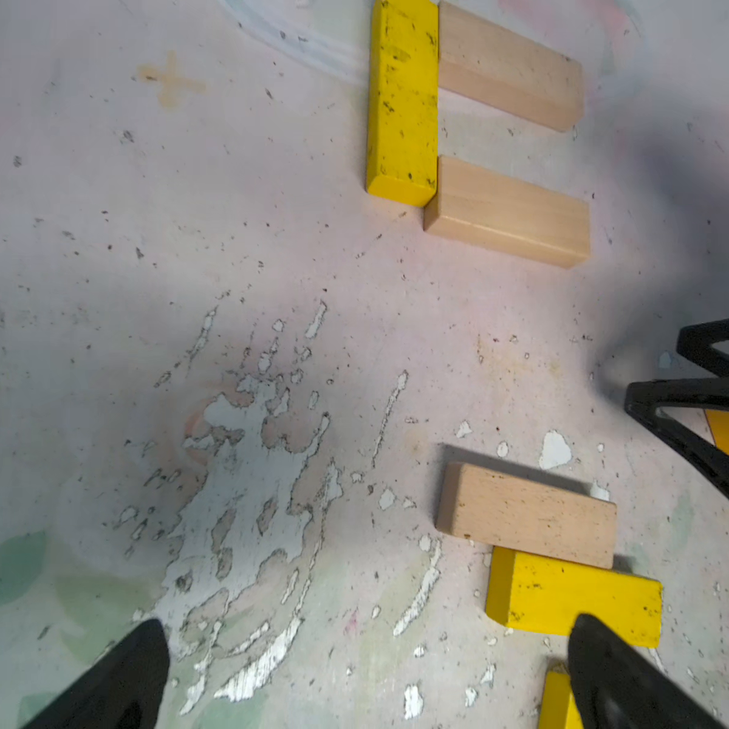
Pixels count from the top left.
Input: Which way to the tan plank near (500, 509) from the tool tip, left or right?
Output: Right.
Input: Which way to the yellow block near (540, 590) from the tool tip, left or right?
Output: Right.
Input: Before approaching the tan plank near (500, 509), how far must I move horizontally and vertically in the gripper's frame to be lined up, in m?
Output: Right by 0.057 metres and down by 0.035 metres.
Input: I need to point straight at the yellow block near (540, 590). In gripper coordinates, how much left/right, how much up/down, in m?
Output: Right by 0.076 metres and down by 0.066 metres.
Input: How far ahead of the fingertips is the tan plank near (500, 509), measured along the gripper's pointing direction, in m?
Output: 0.074 metres.
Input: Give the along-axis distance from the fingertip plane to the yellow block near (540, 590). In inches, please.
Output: 2.4 inches.
